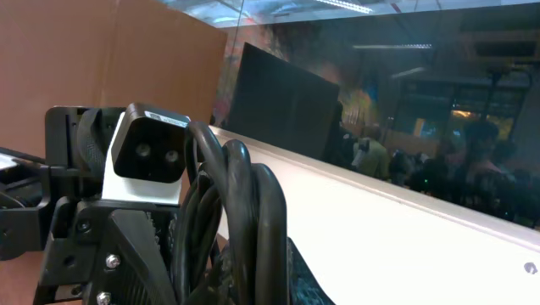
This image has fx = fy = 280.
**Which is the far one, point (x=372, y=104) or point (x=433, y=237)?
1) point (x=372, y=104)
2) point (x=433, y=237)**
1)

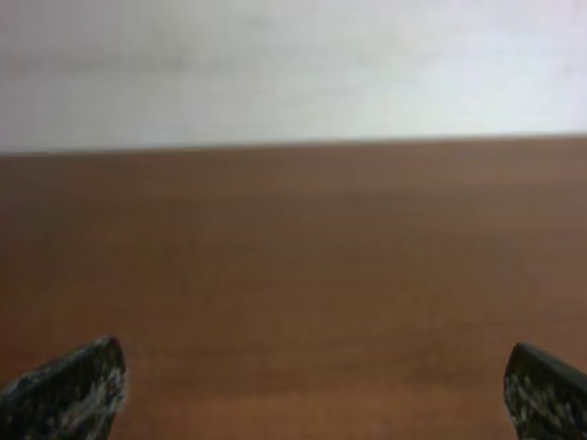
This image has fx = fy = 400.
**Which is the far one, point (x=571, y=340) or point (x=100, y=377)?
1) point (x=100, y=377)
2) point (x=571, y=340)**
2)

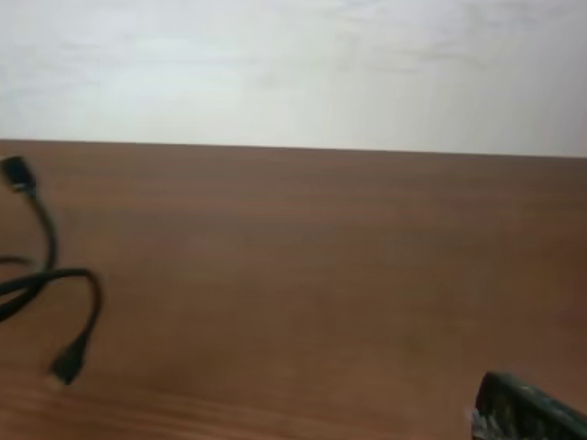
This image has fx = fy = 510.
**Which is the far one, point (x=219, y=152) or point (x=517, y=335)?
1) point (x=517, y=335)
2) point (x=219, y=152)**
2)

